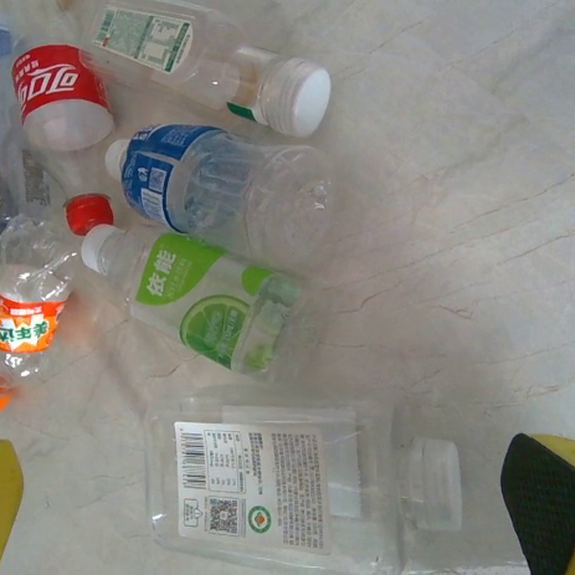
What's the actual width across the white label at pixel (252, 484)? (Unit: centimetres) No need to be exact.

6 cm

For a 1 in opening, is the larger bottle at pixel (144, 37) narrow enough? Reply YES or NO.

NO

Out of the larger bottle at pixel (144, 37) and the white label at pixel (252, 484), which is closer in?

the white label

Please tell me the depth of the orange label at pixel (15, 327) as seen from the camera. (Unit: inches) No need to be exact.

13 in

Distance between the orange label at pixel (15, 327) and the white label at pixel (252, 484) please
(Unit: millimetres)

200 mm

